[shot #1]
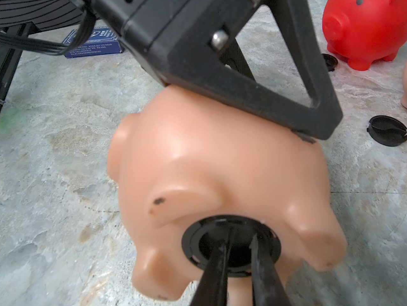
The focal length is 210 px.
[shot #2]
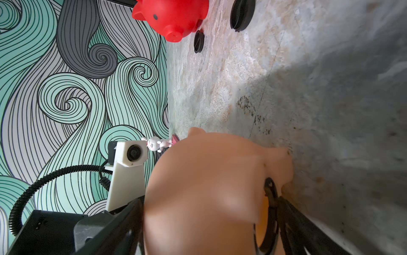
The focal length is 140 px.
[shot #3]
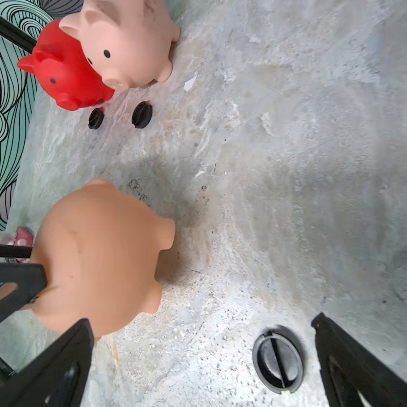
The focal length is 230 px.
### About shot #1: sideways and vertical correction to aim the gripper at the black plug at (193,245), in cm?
1.8 cm to the left, then 0.8 cm up

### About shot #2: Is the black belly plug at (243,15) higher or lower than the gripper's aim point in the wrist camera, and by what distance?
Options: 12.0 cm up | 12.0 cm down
12.0 cm up

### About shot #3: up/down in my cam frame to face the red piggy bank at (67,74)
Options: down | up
up

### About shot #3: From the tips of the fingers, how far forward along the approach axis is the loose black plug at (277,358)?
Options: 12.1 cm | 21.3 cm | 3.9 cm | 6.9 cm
3.9 cm

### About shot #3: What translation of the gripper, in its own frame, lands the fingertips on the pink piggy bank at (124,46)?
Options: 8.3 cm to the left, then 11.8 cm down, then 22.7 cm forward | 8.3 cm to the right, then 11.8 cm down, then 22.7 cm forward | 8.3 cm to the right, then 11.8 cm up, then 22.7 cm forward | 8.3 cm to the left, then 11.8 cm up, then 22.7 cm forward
8.3 cm to the left, then 11.8 cm up, then 22.7 cm forward

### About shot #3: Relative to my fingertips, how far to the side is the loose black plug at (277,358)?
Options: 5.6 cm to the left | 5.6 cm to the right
5.6 cm to the right

